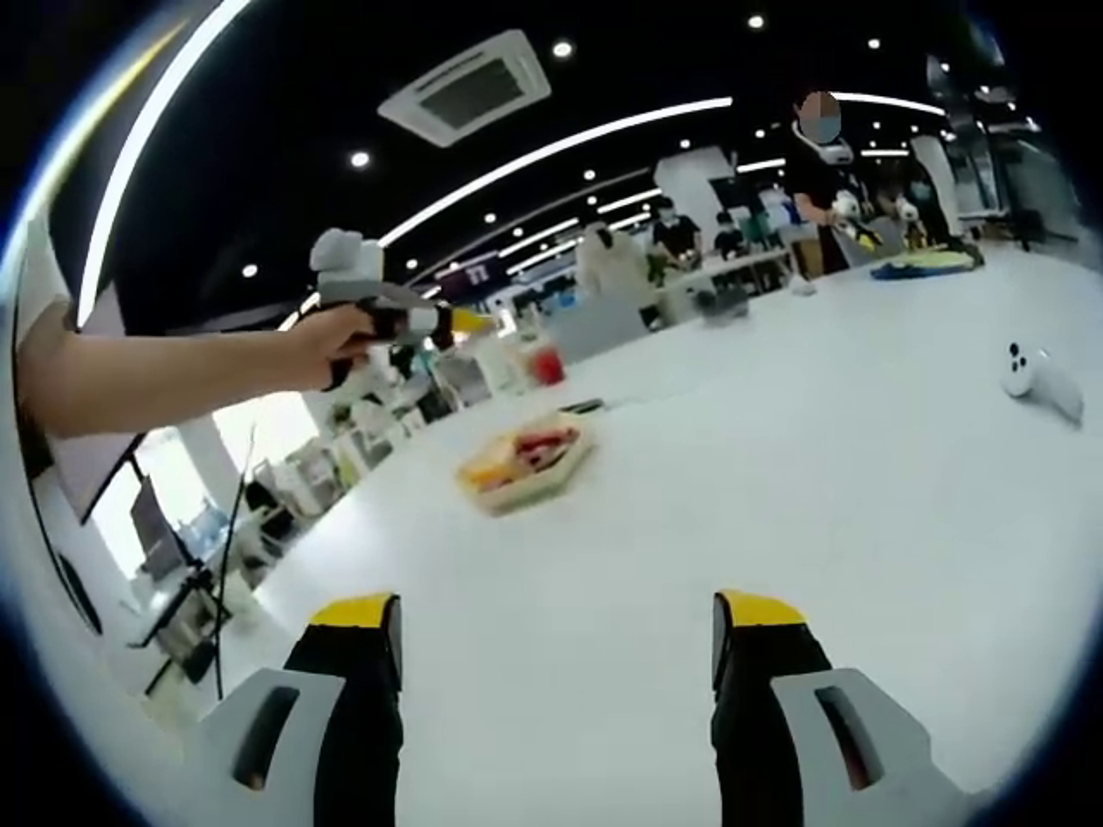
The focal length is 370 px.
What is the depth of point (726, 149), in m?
4.09
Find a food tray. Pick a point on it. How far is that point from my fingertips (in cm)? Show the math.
Where the fingertips would meet: at (588, 576), depth ≈ 12.8 cm
Food tray: at (545, 483), depth ≈ 41.3 cm
Forward = object depth - fingertip depth = 41.3 - 12.8 = 28.5 cm
Right of the fingertips ≈ -2.6 cm
Down from the fingertips ≈ 0.8 cm
Distance = sqrt(forward^2 + right^2 + down^2) = sqrt(28.5^2 + (-2.6)^2 + 0.8^2) = 28.6 cm
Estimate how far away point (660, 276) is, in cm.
289.1
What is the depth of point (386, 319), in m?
0.31
